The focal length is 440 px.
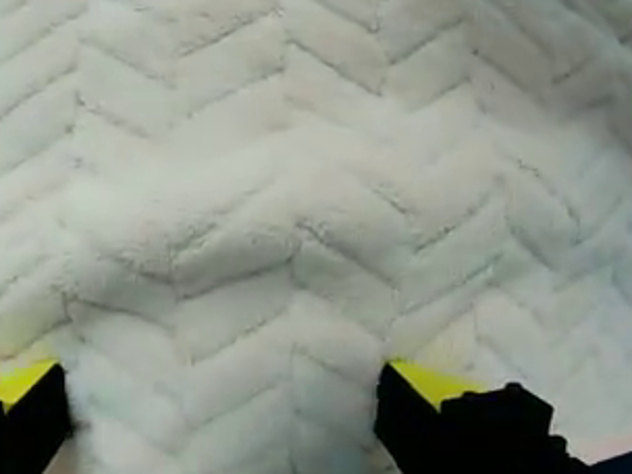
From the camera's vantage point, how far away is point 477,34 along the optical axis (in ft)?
0.36

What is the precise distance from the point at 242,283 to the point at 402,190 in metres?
0.04

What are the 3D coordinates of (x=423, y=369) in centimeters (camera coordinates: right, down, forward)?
(2.7, 3.1, 10.1)

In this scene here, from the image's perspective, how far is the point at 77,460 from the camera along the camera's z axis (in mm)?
91

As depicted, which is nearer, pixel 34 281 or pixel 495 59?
pixel 34 281

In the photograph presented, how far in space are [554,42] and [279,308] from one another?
0.371ft

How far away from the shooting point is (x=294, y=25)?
3.91 inches

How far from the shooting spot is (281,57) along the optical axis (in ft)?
0.33

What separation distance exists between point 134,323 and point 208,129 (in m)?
0.05

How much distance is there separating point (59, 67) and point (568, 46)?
14.9 cm

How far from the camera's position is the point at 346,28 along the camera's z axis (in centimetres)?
10.2

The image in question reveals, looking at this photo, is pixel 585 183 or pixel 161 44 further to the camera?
pixel 585 183

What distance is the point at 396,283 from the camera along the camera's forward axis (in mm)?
105

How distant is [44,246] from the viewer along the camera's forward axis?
0.09m

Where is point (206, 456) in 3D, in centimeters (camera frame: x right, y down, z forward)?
(-2.4, 5.5, 9.7)

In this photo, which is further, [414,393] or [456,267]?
[456,267]

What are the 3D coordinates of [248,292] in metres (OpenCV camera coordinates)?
(-0.015, 0.012, 0.098)

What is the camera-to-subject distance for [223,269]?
9.6 centimetres

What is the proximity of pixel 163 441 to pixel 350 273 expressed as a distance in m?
0.06

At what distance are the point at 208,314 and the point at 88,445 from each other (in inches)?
1.89

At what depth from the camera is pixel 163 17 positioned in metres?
0.09
